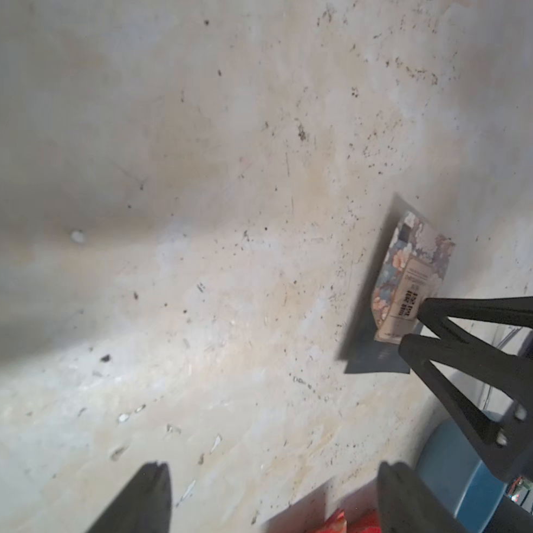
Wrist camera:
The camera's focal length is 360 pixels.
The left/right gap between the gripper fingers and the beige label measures 90mm to the right.
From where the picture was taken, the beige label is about 215mm away.
